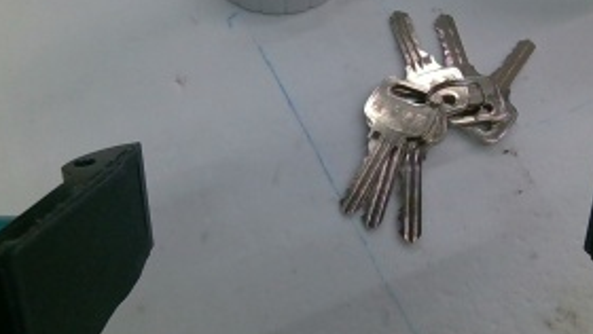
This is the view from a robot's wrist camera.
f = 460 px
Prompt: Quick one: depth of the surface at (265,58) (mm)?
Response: about 177 millimetres

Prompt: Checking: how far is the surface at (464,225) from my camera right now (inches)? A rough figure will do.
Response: about 6 inches

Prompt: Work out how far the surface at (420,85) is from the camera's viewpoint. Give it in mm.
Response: about 163 millimetres

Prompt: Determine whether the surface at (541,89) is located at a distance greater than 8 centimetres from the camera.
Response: yes

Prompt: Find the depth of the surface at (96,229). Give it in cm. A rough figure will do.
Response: about 8 centimetres

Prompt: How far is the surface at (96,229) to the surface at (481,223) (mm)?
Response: about 118 millimetres

